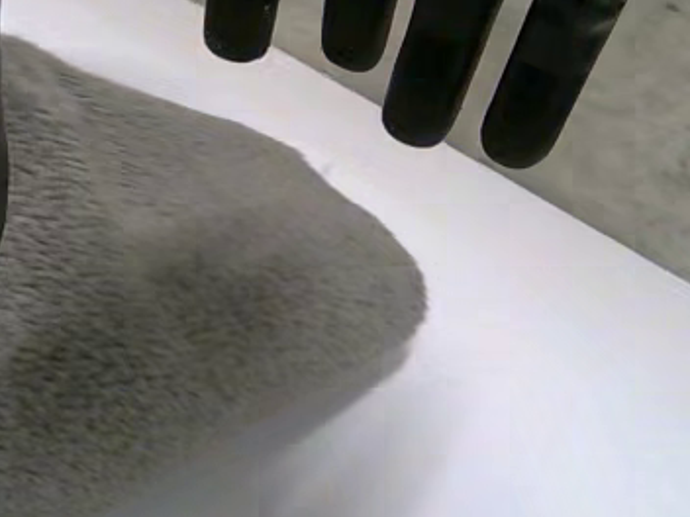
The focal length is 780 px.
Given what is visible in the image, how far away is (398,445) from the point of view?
1.057ft

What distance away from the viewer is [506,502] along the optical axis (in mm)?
319

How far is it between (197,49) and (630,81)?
33.8 centimetres

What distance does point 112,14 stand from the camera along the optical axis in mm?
619

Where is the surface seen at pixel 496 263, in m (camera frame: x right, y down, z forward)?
(0.095, 0.003, 0.505)

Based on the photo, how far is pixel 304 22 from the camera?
0.694 meters

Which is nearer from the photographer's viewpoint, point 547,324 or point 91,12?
point 547,324

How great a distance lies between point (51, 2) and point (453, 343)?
1.395 feet

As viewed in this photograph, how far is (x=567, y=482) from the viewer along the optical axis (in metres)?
0.345

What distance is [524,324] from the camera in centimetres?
45.2

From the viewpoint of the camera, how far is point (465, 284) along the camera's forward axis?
464 millimetres

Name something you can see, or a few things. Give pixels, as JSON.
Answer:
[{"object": "towel", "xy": [65, 335]}]

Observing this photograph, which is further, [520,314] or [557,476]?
[520,314]

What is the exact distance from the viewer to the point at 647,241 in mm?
624

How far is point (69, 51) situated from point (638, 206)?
442 mm

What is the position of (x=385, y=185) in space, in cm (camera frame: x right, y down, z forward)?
(2.7, -5.1, 54.4)

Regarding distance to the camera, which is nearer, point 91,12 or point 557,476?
point 557,476

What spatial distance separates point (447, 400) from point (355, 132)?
30.0 centimetres
